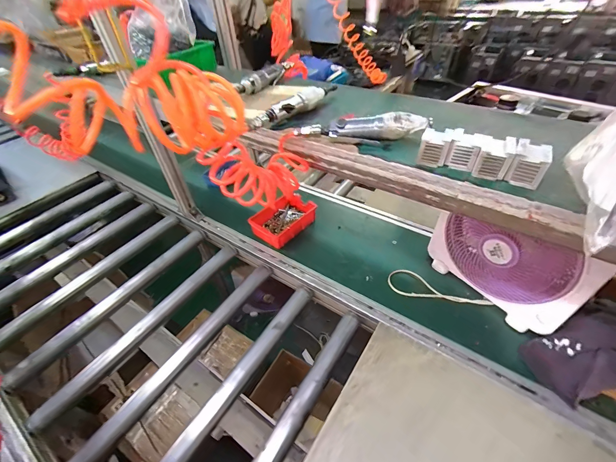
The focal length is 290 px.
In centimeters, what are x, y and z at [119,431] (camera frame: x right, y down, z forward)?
(-38.2, 40.7, 57.9)

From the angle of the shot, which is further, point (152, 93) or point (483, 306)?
point (483, 306)

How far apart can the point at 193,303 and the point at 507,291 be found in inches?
44.06

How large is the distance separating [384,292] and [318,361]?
0.246m

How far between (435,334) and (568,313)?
10.03 inches

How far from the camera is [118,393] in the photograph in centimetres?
94.3

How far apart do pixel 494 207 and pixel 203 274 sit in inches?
28.65

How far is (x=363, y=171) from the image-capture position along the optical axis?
50.0cm

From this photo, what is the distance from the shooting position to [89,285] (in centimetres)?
83.9

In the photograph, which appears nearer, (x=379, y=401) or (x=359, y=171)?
(x=359, y=171)

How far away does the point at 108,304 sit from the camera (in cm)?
77.3

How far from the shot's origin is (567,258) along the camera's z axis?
1.740ft

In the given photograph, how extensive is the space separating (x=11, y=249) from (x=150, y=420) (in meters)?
0.709

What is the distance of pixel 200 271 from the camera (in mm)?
836

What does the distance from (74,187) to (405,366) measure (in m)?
1.291

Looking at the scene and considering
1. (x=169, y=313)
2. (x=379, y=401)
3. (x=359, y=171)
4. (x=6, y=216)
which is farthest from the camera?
(x=6, y=216)

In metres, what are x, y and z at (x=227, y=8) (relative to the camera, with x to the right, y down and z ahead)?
(-0.239, -0.666, 0.853)

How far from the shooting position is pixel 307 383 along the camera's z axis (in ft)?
2.018

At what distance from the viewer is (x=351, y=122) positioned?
19.88 inches

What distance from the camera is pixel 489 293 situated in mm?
684

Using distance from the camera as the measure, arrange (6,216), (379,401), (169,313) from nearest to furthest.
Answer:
(379,401)
(169,313)
(6,216)

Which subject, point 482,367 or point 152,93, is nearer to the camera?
point 152,93

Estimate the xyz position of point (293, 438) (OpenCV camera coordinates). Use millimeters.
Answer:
(-29, 409, 563)
